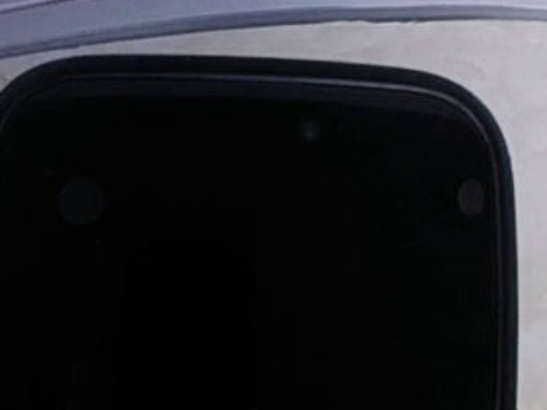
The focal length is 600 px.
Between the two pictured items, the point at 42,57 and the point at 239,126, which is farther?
the point at 42,57

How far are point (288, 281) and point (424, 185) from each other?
23mm

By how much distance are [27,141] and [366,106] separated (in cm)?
4.7

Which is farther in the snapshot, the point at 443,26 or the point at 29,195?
the point at 443,26

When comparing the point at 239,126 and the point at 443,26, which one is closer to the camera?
the point at 239,126

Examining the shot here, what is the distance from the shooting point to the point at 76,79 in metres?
0.079

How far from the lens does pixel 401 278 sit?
0.080 metres

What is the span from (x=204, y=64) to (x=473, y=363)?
5.7 centimetres

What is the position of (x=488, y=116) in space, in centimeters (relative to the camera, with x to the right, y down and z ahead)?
(3.2, -1.3, 8.5)

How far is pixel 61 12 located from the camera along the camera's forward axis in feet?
0.802

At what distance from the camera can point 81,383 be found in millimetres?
74

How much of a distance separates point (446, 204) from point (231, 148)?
1.22 inches

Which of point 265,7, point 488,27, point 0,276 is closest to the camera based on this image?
point 0,276

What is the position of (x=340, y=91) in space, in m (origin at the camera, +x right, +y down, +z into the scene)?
(0.010, -0.016, 0.083)

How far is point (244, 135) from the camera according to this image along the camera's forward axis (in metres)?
0.081

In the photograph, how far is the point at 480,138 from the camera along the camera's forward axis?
8.4 centimetres

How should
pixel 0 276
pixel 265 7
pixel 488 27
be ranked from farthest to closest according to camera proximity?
pixel 265 7
pixel 488 27
pixel 0 276

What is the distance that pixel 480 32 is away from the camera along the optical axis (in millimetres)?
210

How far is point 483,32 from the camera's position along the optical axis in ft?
0.688

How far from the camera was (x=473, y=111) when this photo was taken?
3.32 inches

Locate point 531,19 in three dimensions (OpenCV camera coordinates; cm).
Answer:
(10.3, -7.5, 21.5)

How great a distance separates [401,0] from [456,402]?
18.8 centimetres

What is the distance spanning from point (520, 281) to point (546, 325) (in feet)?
0.054
